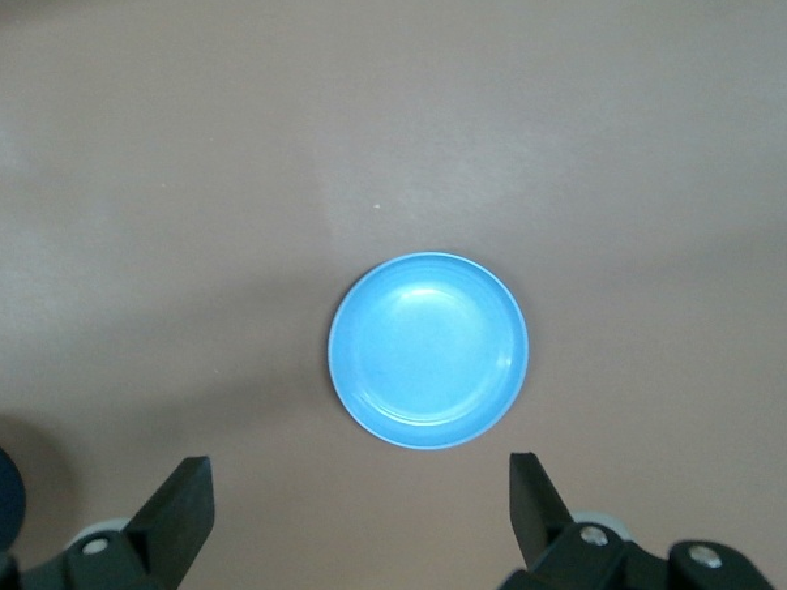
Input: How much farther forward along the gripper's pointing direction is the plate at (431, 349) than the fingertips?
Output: approx. 34.8 cm
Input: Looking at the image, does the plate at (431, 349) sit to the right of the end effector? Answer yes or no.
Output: yes
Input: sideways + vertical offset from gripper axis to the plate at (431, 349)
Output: right: 5.1 cm and down: 5.3 cm
